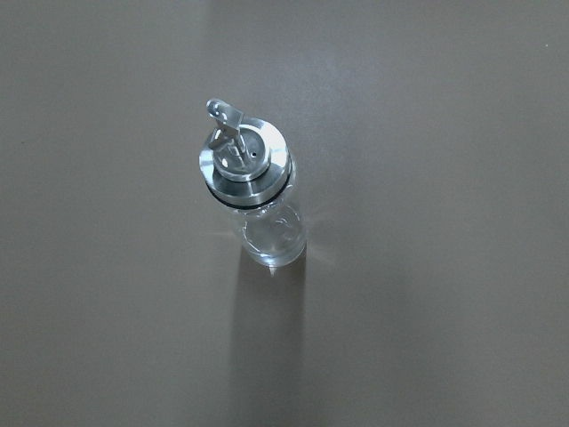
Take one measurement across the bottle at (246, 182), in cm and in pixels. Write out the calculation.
Actual size ~ 5.0 cm
Edges: (216, 198), (293, 159)
Size in pixels = sqrt((293 - 216)**2 + (198 - 159)**2) = 86 px
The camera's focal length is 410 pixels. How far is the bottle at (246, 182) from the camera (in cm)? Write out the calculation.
Depth = focal length * actual size / size in pixels = 410 * 5.0 / 86 = 23.8 cm
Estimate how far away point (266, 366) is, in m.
0.353
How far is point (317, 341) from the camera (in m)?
0.358
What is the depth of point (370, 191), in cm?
39.7
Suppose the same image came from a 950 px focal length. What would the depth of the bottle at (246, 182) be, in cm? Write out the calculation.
Depth = focal length * actual size / size in pixels = 950 * 5.0 / 86 = 55.2 cm
